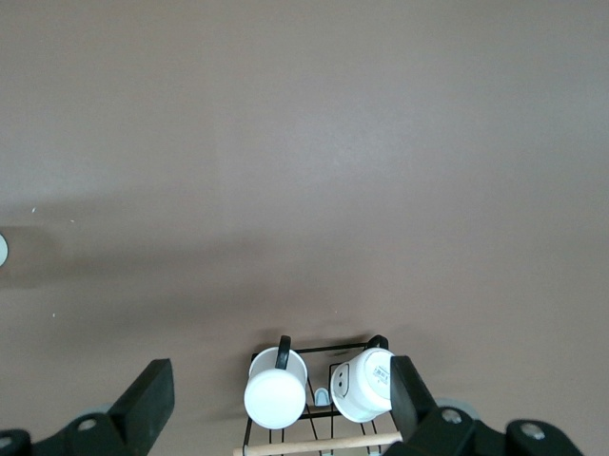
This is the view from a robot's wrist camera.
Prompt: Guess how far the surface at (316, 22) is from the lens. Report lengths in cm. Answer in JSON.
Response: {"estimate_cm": 59.5}

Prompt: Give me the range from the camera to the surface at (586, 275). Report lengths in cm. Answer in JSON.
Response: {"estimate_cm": 66.6}

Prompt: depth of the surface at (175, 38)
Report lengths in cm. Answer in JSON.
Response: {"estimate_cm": 59.1}

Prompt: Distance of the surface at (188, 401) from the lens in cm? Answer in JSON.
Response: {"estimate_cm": 67.0}

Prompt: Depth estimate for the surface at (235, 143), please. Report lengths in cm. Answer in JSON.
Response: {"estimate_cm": 61.6}

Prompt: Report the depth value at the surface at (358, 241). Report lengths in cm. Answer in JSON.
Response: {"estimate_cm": 64.4}

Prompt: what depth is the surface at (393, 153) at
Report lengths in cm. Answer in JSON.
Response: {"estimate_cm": 62.6}

